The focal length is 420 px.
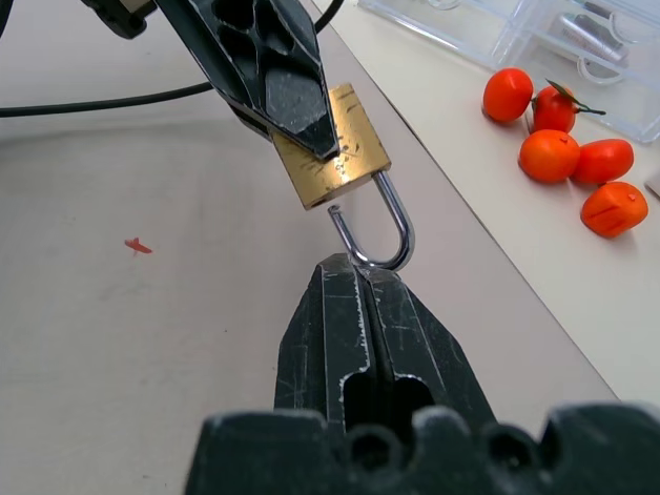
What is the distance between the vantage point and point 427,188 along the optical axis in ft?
0.969

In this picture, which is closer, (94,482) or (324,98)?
(324,98)

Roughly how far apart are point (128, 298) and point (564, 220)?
0.290m

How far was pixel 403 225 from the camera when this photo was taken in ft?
0.364

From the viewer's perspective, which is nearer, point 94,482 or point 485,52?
point 94,482

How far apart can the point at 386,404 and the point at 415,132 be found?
0.957 feet

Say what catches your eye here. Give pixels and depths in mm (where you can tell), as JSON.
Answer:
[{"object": "brass padlock", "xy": [359, 147], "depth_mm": 108}, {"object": "silvery shackle", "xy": [407, 236]}]

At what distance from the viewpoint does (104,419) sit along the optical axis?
0.570 ft

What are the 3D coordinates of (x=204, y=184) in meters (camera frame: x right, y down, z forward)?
(-0.076, -0.039, 0.251)

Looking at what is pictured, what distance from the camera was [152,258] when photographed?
0.219 meters

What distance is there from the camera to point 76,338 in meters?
0.188

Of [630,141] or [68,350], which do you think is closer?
[68,350]

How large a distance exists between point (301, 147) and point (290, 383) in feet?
0.209

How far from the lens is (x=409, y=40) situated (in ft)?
1.297

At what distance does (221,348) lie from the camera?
20.2cm

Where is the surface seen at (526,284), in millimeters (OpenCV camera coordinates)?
(124, 23, 264)

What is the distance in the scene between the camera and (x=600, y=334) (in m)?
0.250

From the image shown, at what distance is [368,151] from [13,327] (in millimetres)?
182
